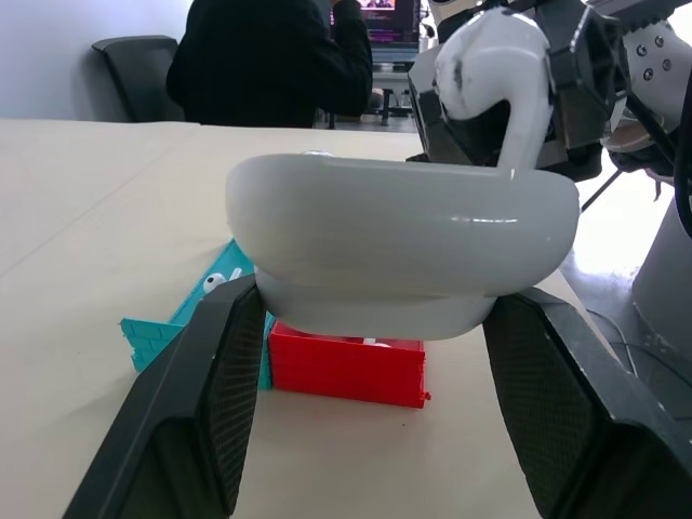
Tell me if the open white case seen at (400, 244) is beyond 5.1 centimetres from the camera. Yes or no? yes
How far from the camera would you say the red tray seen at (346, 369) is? 19.8 centimetres
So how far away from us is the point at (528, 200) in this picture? 6.8 centimetres
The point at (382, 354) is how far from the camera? 19.2 centimetres
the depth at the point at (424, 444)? 18.2 centimetres
